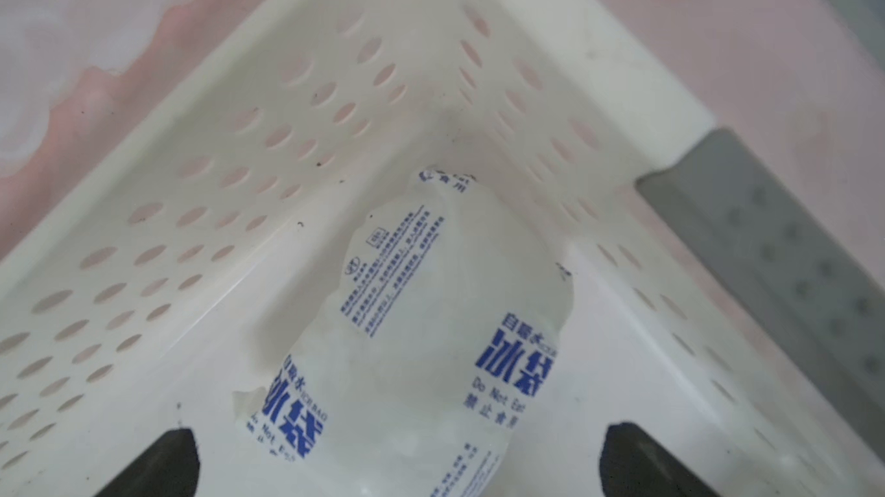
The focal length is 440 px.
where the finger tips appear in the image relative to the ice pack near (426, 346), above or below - below
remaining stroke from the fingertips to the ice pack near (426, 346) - 2.5 cm
